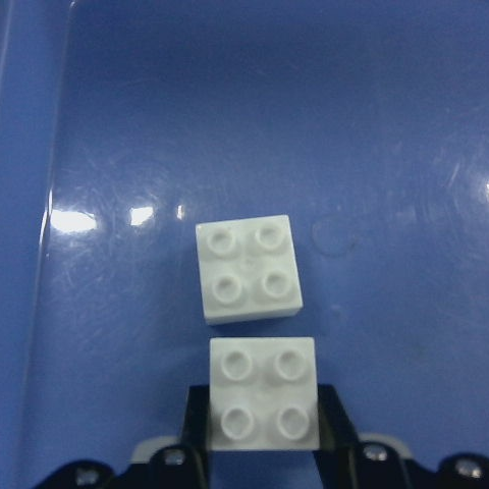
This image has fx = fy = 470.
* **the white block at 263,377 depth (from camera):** 13.8 centimetres.
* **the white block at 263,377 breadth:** 3.1 centimetres.
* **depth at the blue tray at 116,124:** 19.0 centimetres.
